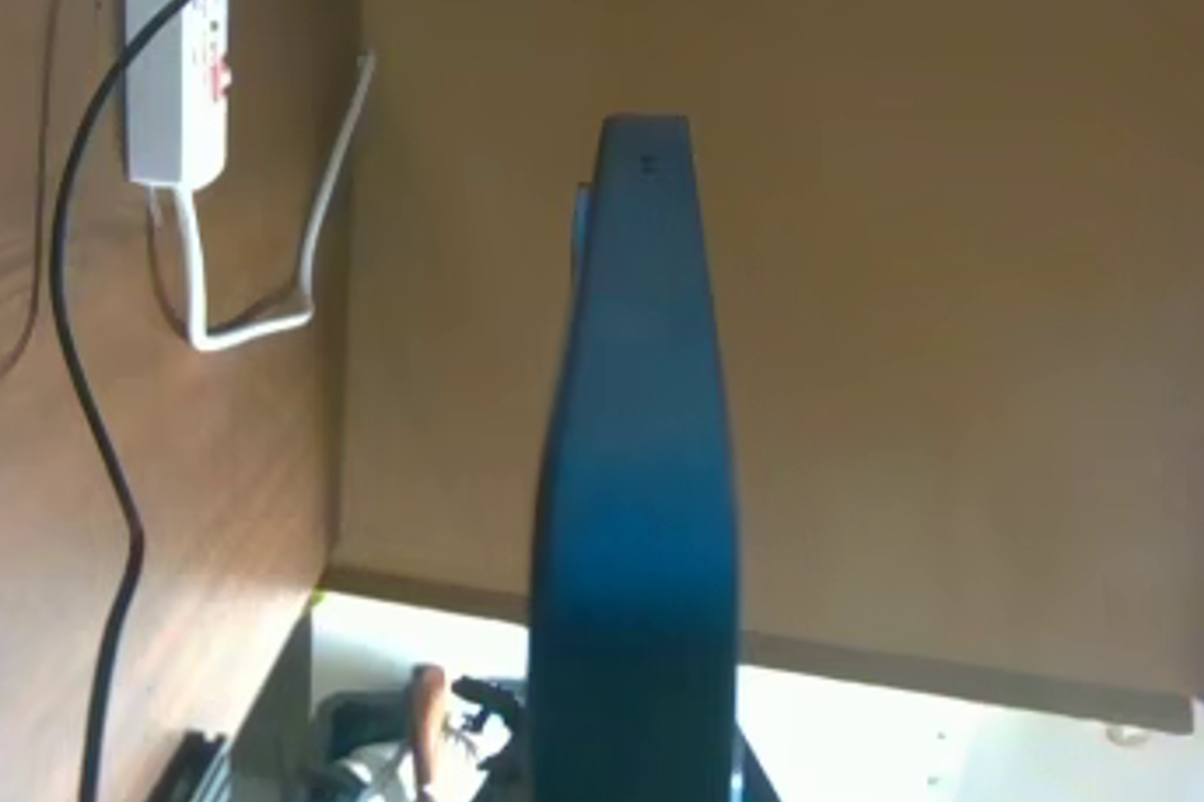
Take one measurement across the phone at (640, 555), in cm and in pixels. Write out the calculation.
Real size ≈ 1.2 cm
Opposite edges: (533, 555), (736, 555)
Size in pixels = 736 - 533 = 203 px
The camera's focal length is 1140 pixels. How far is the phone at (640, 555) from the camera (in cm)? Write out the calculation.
Depth = focal length × real size / size in pixels = 1140 × 1.2 / 203 = 6.7 cm
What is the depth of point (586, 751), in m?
0.064
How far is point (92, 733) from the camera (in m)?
0.522
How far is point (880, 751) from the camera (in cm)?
272.7
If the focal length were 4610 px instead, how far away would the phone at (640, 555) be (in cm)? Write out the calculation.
Depth = focal length × real size / size in pixels = 4610 × 1.2 / 203 = 27.3 cm
